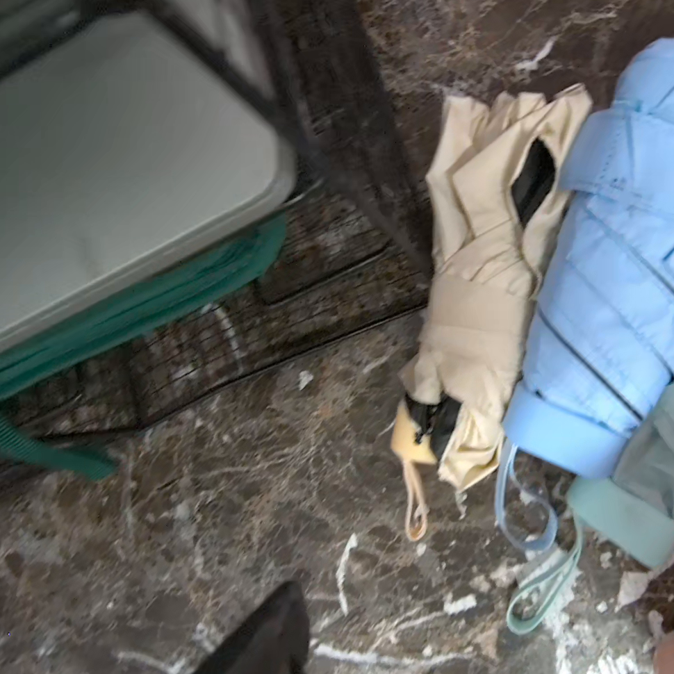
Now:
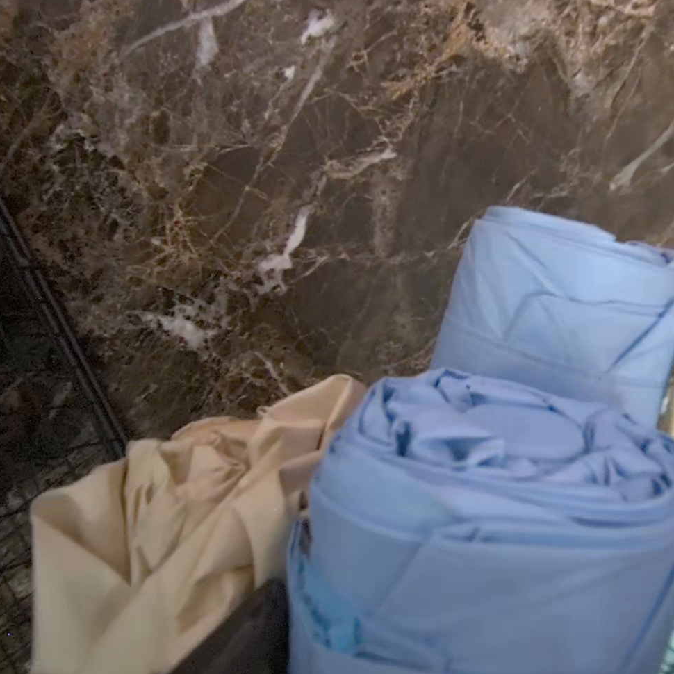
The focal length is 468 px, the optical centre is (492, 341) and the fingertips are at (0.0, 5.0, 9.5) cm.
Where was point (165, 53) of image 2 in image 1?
out of view
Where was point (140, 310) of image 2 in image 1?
[430, 81]
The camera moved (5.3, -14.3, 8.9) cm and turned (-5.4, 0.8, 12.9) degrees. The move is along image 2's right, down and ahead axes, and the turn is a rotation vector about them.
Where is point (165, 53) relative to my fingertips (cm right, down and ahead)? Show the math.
Same point in image 1: out of view, so can't triangulate
Depth ≈ 15.9 cm
Right of the camera ≈ -11.1 cm
Down from the camera ≈ -9.2 cm
From the fingertips = (right, down, depth) - fingertips = (-11.1, -9.2, 15.9) - (0.0, 5.0, 9.5) = (-11.1, -14.2, 6.4) cm
Is that point where the fingertips would close? no
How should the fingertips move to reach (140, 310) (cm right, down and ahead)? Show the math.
Same point in image 1: (430, 81)
Lens distortion: small, but non-square pixels can throw off triangulation
Depth ≈ 16.7 cm
Right of the camera = (x - centre x) × depth / focal length = (140 - 492) × 16.7 / 468 = -12.6 cm
Down from the camera = (y - centre y) × depth / focal length = (310 - 341) × 16.7 / 468 = -1.1 cm
From the fingertips = (right, down, depth) - fingertips = (-12.6, -1.1, 16.7) - (0.0, 5.0, 9.5) = (-12.6, -6.1, 7.2) cm
Is that point where the fingertips would close? no
